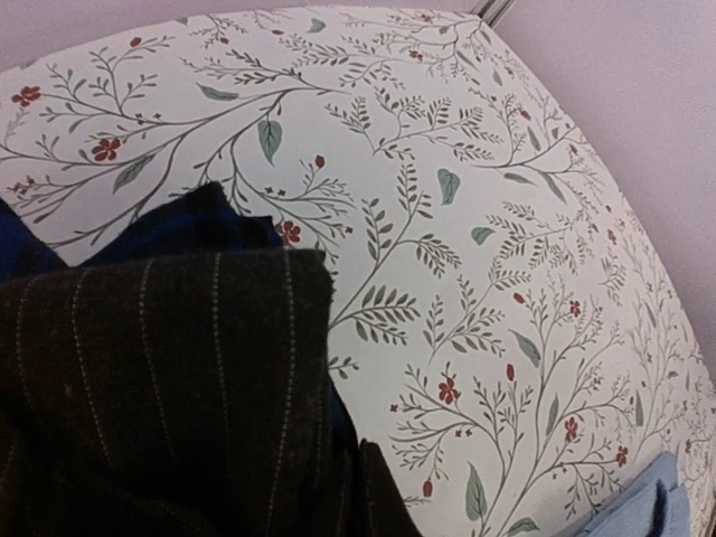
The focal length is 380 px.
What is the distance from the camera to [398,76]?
0.899 feet

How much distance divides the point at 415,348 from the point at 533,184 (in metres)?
0.190

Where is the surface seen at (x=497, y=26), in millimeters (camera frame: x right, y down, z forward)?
(206, -343, 453)

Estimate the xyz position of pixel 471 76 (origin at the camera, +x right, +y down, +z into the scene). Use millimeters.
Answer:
(112, -178, 324)

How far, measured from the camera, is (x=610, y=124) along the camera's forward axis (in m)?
0.393

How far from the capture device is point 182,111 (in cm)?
18.7

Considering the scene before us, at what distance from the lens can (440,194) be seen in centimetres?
23.7

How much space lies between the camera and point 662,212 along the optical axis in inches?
14.80

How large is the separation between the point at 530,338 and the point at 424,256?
89 millimetres

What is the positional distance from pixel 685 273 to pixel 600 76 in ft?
0.911

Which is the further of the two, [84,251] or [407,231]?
[407,231]

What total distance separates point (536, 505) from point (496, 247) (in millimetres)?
166

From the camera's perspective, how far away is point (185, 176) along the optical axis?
17.4 centimetres

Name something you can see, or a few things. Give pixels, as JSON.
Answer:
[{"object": "dark navy shirt", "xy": [191, 224]}]

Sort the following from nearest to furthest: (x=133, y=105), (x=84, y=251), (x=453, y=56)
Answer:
(x=84, y=251), (x=133, y=105), (x=453, y=56)

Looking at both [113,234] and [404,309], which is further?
[404,309]

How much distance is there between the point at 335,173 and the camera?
0.689 feet

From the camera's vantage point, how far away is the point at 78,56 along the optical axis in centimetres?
17.3
